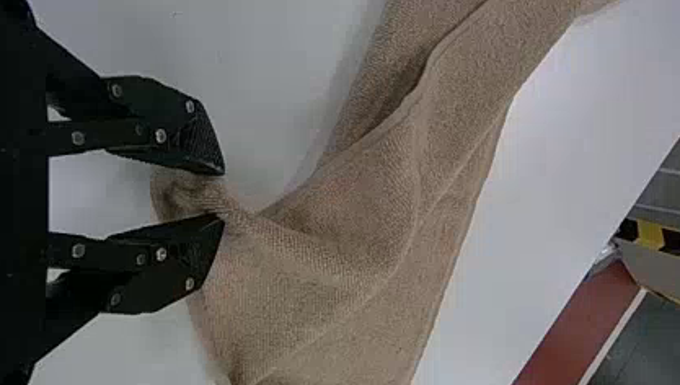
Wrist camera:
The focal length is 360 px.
the camera and point 364,49 less than 0.4 m apart?
=> Yes
What depth would a depth sensor at the camera report for point 361,30, in meters? Leave out the unit.
=> 0.227
is the camera less than 0.5 m away from the towel at 336,243
=> Yes
distance from camera to point 268,152, in meters? Leave out the unit.
=> 0.221
